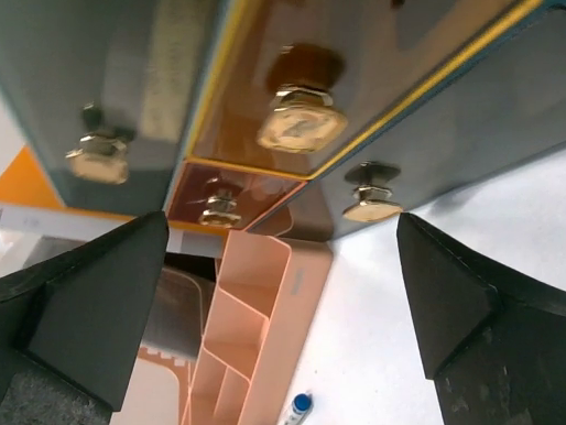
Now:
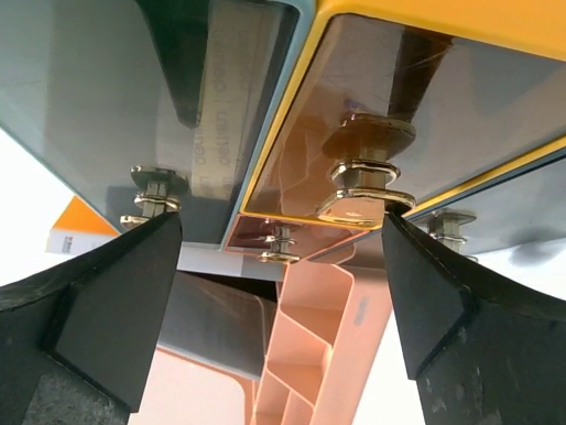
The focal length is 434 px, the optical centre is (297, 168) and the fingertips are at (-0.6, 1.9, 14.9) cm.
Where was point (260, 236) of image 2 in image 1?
[202, 198]
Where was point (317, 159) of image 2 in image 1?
[261, 87]
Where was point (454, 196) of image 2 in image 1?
[379, 129]
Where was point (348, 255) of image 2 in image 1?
[286, 227]
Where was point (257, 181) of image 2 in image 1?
[204, 117]
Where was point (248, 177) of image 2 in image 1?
[196, 113]
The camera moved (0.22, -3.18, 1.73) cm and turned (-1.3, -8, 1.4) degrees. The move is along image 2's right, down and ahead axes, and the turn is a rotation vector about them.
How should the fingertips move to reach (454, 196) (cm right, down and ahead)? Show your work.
In image 1: (379, 129)
Lens distortion: small
Without the rotation = (379, 129) rotated by (1.3, 8, -1.4) degrees = (443, 115)
Shift in y = 115 - 196 = -81 px
Pixels from centre = 115 - 168 = -53 px
Depth = (focal length * move down - pixels from centre * move ahead) / shift = (434 * (-3.18) - (-53) * 1.73) / (-81) = (-1380.12 - (-91.69)) / (-81) = -1288.43 / (-81) = 15.9 cm
Right of the camera = (x - centre x) * depth / focal length = (454 - 297) * 15.9 / 434 = 5.8 cm
Down from the camera = (y - centre y) * depth / focal length = (196 - 168) * 15.9 / 434 = 1.0 cm
From the fingertips = (right, down, depth) - fingertips = (5.8, 1.0, 15.9) - (-0.6, 1.9, 14.9) = (6.4, -0.9, 1.0) cm
Is that point where the fingertips would close? no
